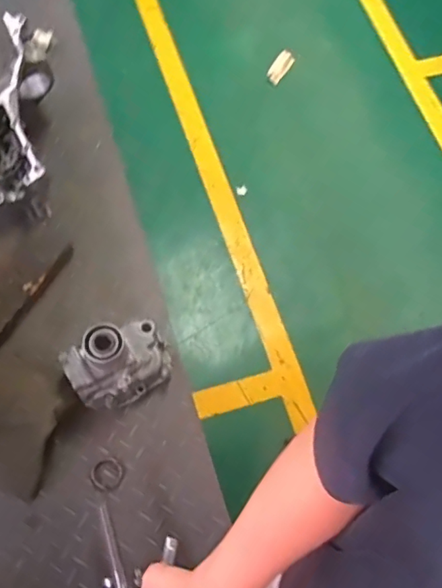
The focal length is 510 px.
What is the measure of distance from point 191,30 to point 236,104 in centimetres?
37.6

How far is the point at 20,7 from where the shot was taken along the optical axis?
1.13m

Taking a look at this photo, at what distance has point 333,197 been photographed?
1938mm

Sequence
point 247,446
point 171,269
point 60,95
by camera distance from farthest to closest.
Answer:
point 171,269, point 247,446, point 60,95

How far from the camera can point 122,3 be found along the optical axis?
2.56 metres

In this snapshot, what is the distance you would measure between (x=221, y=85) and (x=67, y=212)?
1259 mm

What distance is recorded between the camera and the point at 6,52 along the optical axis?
1.15m

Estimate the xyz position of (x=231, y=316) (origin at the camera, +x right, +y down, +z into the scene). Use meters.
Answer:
(0.022, 0.081, 1.629)

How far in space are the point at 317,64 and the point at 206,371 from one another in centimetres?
128.7

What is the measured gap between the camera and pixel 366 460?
38.2cm

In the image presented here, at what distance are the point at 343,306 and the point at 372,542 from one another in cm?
142.2

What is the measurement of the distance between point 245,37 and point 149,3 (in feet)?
1.34

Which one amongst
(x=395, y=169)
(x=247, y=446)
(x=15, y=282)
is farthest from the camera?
(x=395, y=169)

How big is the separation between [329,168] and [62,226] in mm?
1282

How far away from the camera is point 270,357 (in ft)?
5.26

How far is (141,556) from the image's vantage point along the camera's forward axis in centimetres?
73.5

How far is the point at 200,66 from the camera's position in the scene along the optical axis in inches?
80.01

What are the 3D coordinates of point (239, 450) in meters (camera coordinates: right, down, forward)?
(0.049, 0.485, 1.520)

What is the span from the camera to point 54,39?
114.6 cm

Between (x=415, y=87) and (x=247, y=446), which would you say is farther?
(x=415, y=87)

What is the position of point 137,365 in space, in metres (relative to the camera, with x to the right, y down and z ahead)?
(-0.139, 0.120, 0.804)

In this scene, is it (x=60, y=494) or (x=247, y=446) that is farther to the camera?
(x=247, y=446)

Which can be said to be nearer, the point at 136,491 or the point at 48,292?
the point at 136,491
